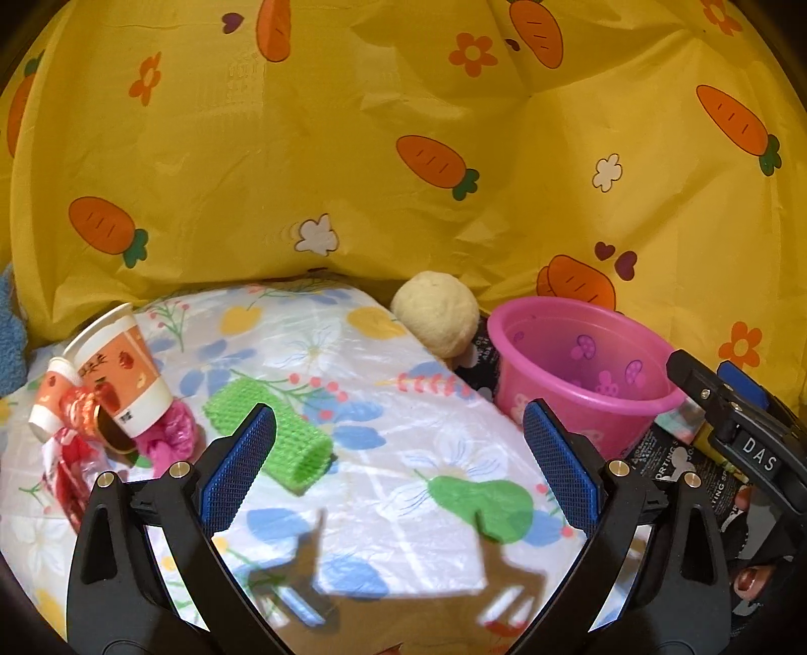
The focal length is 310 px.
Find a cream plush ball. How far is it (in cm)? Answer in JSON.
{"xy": [435, 306], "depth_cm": 44.2}
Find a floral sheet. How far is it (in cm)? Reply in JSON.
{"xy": [371, 563], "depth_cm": 14.9}
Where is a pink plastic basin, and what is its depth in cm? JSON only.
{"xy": [598, 367], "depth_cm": 36.8}
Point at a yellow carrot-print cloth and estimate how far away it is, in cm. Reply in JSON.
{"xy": [612, 153], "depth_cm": 34.8}
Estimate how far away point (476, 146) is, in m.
0.474
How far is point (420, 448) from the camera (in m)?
0.240
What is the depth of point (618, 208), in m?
0.360
